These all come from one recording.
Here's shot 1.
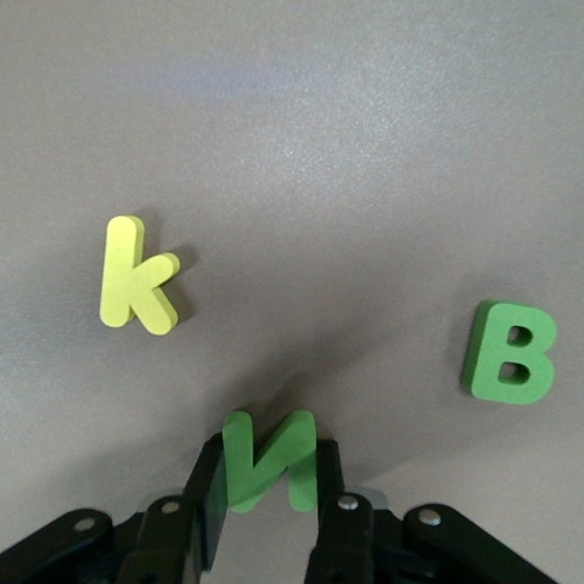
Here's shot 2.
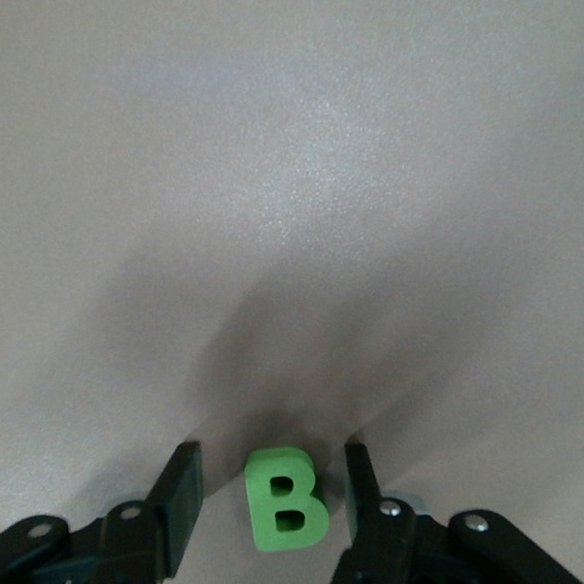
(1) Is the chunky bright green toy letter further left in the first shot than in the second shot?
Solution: No
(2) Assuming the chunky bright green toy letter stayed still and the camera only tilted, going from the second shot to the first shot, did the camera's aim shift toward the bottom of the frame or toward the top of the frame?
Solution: Toward the bottom of the frame
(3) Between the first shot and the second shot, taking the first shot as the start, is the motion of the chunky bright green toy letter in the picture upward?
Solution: No
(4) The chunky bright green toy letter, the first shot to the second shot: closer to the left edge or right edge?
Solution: Left edge
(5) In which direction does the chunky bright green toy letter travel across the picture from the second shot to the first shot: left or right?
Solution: Right
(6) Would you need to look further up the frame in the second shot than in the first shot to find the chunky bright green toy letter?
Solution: No
